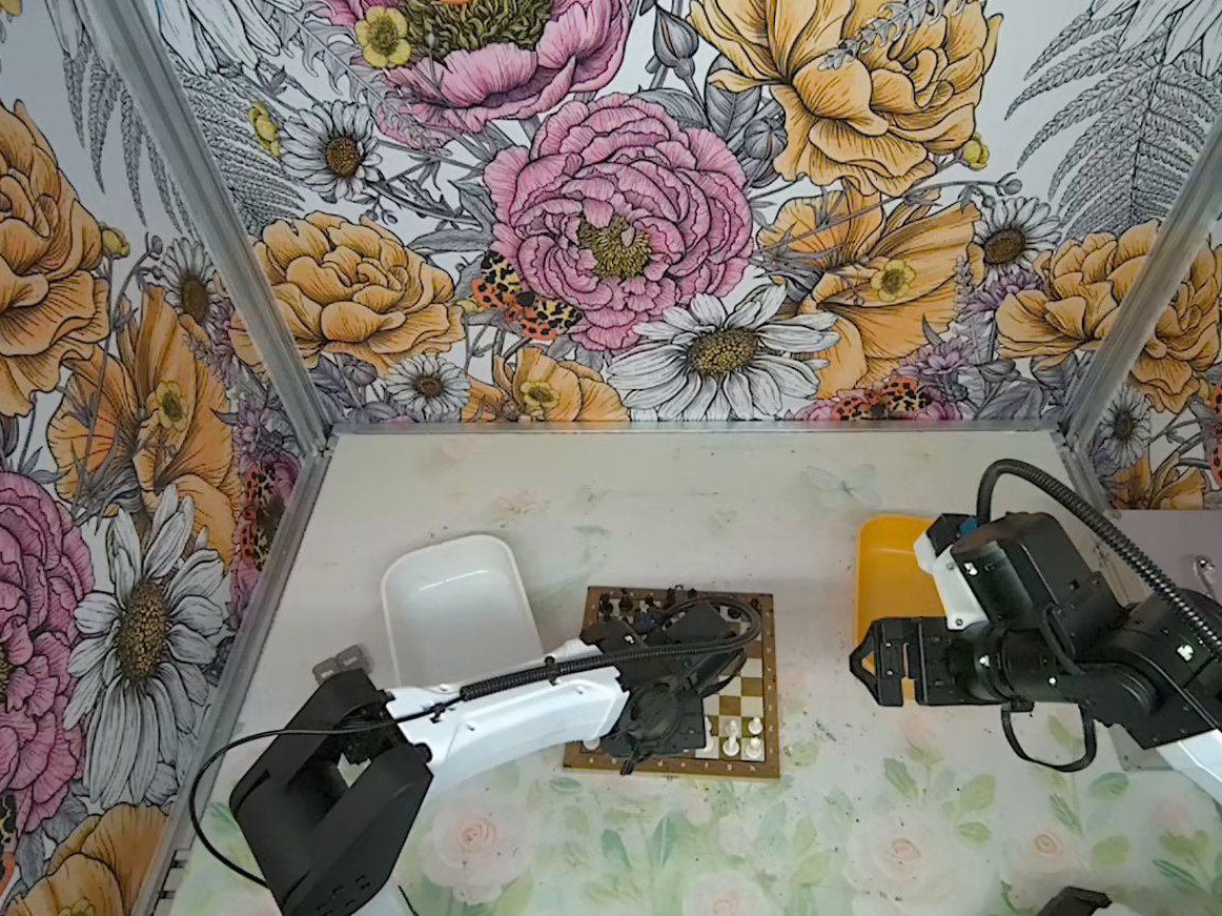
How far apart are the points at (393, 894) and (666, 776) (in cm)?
37.6
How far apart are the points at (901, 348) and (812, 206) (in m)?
0.282
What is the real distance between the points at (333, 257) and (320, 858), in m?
0.844
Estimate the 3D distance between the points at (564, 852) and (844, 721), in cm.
34.9
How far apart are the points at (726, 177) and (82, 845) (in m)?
0.995
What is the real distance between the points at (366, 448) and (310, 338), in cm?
18.2
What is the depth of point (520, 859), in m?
0.834
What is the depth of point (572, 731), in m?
0.582
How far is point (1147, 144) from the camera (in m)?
0.954
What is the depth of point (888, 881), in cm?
82.1
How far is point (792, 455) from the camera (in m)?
1.219
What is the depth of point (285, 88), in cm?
89.8
